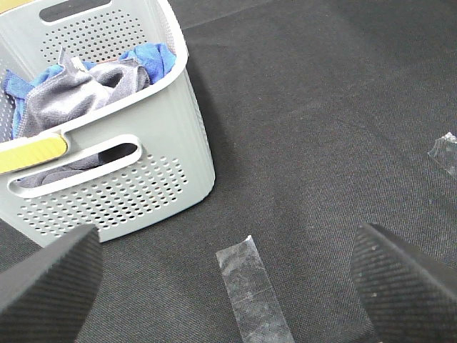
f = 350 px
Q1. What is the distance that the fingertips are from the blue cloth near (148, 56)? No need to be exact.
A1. 45 cm

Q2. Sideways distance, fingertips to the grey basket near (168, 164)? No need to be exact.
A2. left by 6 cm

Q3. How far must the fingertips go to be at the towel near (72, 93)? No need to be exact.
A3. 37 cm

